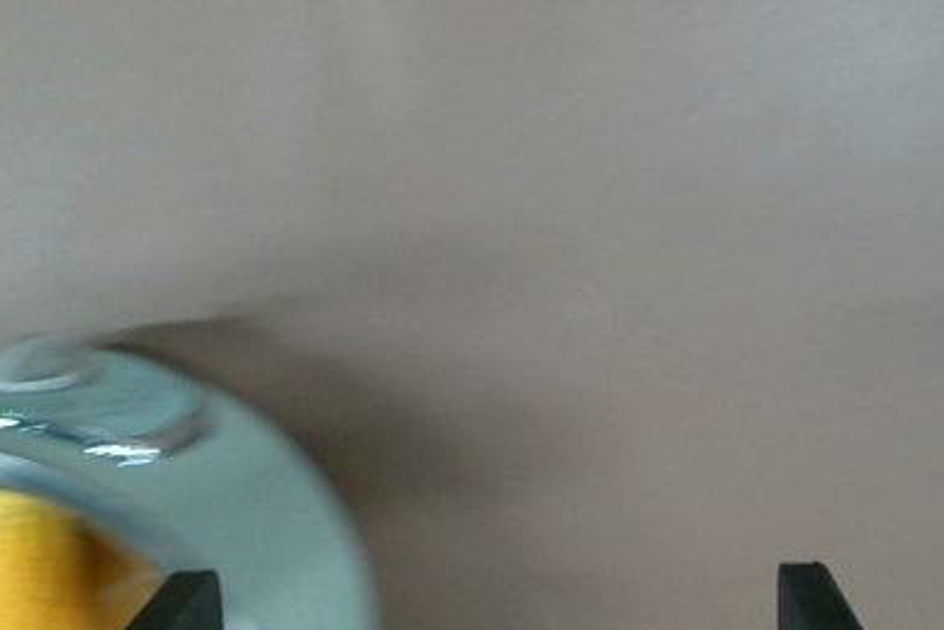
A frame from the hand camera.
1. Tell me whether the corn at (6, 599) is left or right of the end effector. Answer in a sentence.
That's left.
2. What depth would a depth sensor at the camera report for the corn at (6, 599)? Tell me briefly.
About 341 millimetres.
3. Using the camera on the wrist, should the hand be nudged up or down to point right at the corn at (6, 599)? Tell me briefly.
Down in the wrist-cam view.
